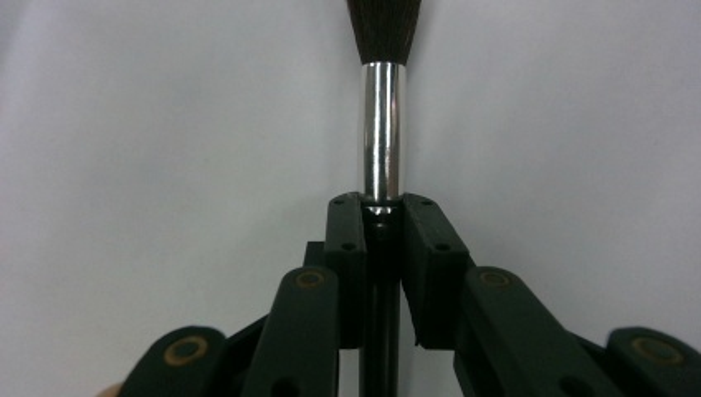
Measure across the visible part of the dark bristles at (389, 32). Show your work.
True size ≈ 1.5 cm
Endpoints: (354, 32), (414, 32)
Size in pixels = 414 − 354 = 60 px
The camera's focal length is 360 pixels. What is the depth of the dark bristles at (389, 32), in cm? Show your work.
Distance = focal length × true size / size in pixels = 360 × 1.5 / 60 = 9.0 cm
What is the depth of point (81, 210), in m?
0.12
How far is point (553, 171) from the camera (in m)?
0.11
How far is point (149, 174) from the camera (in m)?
0.12
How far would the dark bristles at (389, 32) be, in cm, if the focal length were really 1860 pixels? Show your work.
Distance = focal length × true size / size in pixels = 1860 × 1.5 / 60 = 46.5 cm
